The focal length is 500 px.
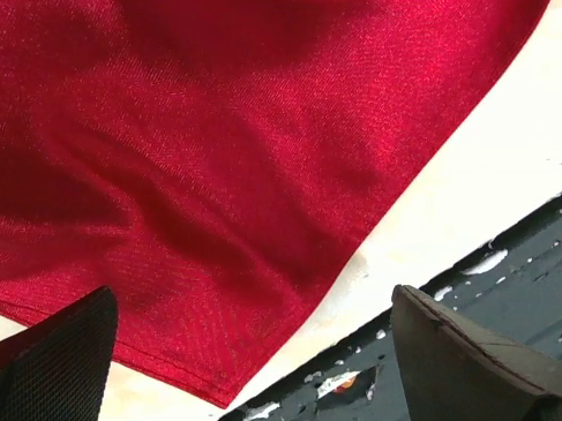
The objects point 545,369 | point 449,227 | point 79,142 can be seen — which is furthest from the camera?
point 449,227

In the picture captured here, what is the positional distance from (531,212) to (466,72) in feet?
0.172

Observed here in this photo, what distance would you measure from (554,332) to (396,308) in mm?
76

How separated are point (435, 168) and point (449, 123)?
0.013 metres

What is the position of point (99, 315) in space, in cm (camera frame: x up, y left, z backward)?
(-2.7, 4.7, -12.7)

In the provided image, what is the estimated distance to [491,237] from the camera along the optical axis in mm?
163

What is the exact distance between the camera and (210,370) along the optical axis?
0.165 meters

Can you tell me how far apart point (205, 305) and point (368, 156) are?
0.067 metres

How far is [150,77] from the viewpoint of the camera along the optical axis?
12.8 centimetres

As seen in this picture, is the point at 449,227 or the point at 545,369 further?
the point at 449,227

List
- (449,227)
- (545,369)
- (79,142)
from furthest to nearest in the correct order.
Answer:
(449,227)
(79,142)
(545,369)

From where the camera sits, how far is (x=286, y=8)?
12.6 cm

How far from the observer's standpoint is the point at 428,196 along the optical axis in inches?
6.06

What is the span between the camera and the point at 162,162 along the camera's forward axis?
0.447 feet

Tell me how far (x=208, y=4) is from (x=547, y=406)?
10.9cm

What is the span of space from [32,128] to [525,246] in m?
0.152

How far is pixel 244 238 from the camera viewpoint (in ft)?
0.489

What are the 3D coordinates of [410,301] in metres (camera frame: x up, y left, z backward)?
(-0.024, -0.034, -0.132)

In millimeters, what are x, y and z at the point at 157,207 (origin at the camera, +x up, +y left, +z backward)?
(1, 35, -141)

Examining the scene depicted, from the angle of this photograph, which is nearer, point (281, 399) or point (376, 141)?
point (376, 141)

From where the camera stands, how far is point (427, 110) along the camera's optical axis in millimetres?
143

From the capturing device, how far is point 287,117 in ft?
0.450

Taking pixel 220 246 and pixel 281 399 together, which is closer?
pixel 220 246
